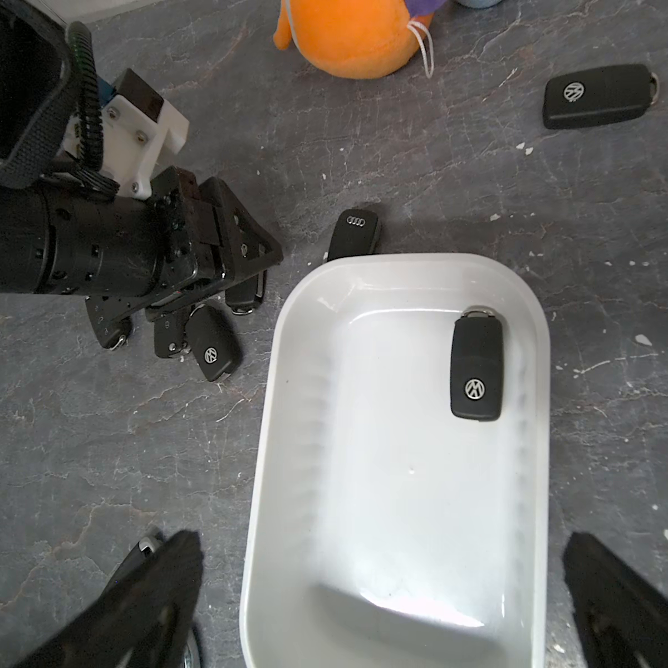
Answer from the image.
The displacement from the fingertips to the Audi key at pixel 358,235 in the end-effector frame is 2.5 centimeters to the left, 2.3 centimeters up and 22.5 centimeters forward.
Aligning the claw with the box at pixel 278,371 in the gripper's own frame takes 7.2 centimeters to the left and 3.8 centimeters down.
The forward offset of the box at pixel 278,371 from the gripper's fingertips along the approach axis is 14.0 centimeters.
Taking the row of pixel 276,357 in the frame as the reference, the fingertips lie below it.
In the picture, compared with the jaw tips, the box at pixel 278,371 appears higher.
